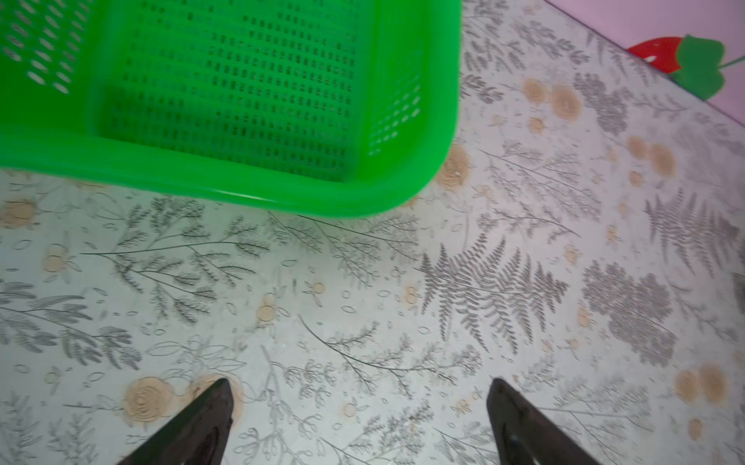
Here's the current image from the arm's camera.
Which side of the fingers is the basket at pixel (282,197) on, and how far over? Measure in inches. Left by 1.4 inches
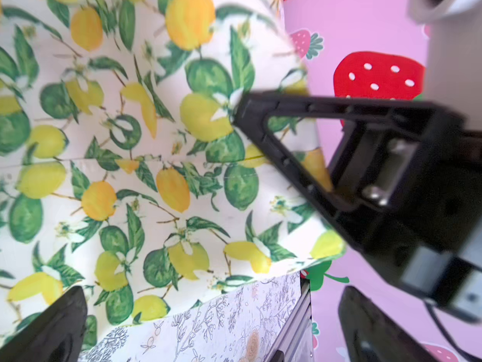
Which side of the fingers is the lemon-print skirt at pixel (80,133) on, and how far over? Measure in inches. Left by 3.4 inches
